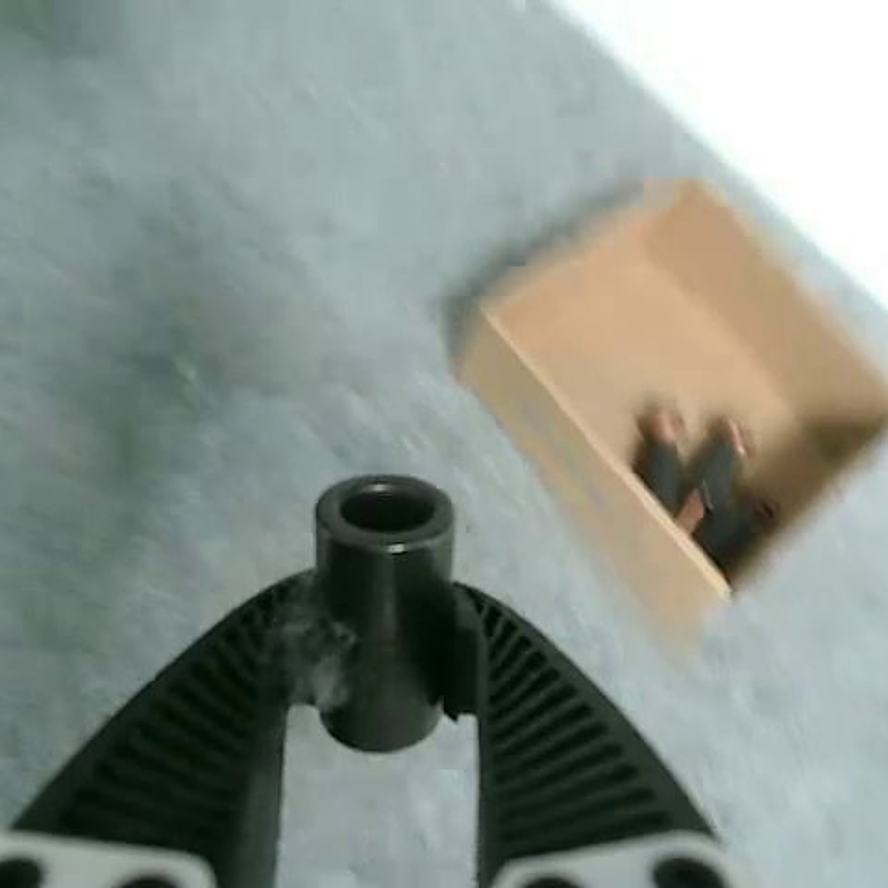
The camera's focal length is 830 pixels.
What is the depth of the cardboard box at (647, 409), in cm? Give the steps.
True size ≈ 15.8 cm
Edges: (556, 492), (793, 279)
Apparent size = sqrt((793 - 556)^2 + (492 - 279)^2) = 319 px
Depth = focal length * true size / apparent size = 830 * 15.8 / 319 = 41.1 cm
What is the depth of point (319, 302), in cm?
38.7
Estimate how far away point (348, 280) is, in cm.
39.5
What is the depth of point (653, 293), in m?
0.43
